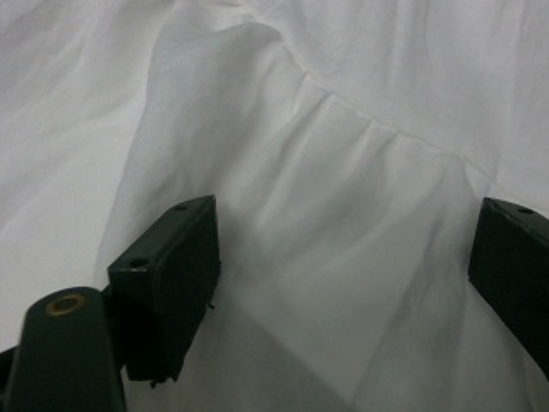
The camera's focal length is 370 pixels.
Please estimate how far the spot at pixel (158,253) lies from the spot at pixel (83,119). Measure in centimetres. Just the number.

12.5

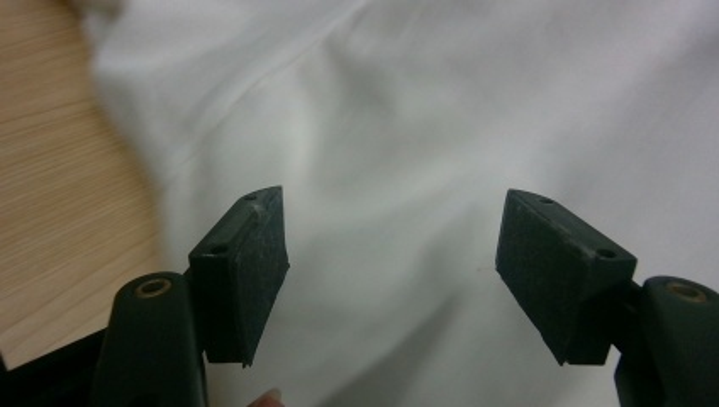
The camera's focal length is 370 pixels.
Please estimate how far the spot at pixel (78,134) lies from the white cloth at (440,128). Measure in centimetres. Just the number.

18.5

